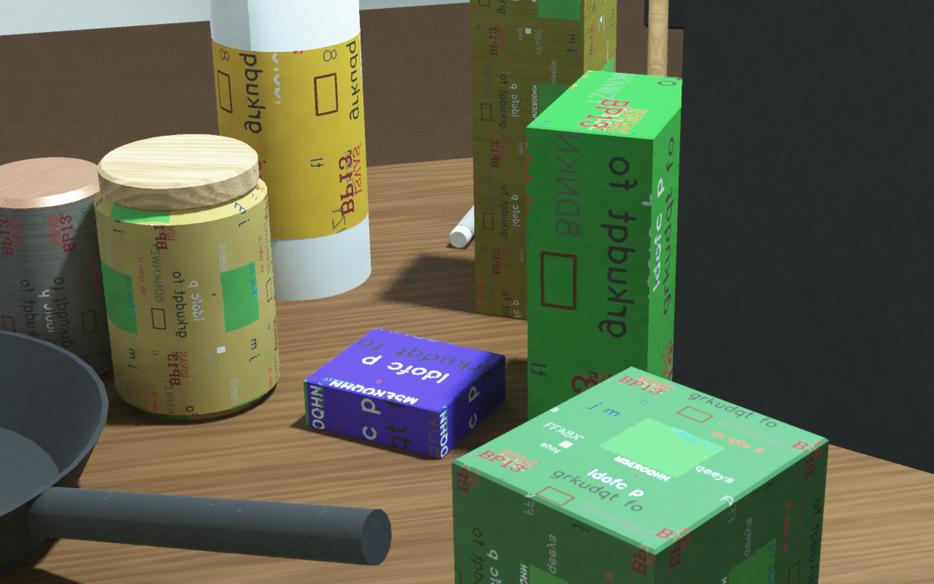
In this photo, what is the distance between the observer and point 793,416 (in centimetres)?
65.5

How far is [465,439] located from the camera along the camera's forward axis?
33.32 inches

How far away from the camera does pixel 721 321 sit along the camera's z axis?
2.166 feet

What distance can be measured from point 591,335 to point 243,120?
0.927 feet

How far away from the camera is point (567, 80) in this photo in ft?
2.992

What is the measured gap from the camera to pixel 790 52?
0.603 meters

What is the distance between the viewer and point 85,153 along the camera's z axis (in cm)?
404.9

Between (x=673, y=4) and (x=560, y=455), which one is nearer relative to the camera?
(x=560, y=455)

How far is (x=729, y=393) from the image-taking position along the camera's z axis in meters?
0.670

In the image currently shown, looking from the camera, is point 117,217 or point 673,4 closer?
point 117,217

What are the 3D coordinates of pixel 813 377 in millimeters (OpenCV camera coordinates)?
(134, 33, 644)

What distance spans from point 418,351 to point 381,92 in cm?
364.5

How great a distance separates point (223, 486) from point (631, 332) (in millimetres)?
211

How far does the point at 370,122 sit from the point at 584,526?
12.748 ft

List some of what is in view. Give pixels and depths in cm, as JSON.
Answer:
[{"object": "box", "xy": [601, 233], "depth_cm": 78.1}, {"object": "can", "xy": [53, 257], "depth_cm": 87.7}]

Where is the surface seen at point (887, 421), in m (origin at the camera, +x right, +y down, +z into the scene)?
(0.159, 0.049, 0.631)

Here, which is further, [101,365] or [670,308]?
[101,365]

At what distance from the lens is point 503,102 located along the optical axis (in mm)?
930
